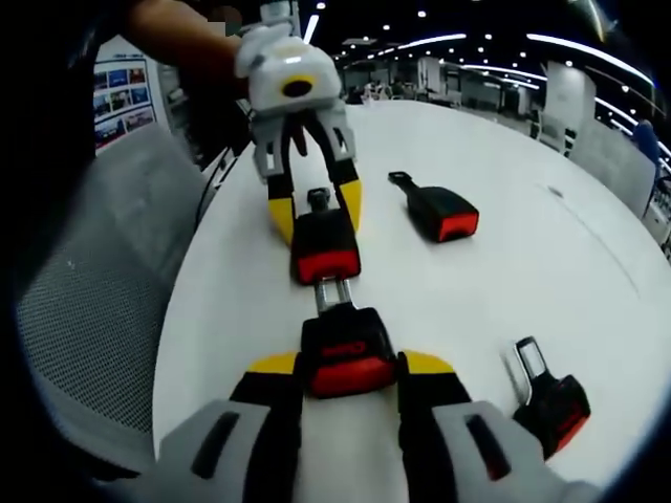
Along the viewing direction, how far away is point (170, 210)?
about 0.243 m
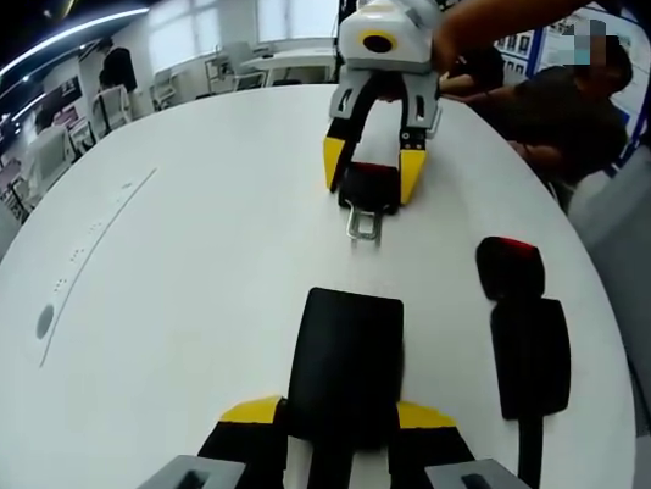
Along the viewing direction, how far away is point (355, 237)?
about 0.190 m
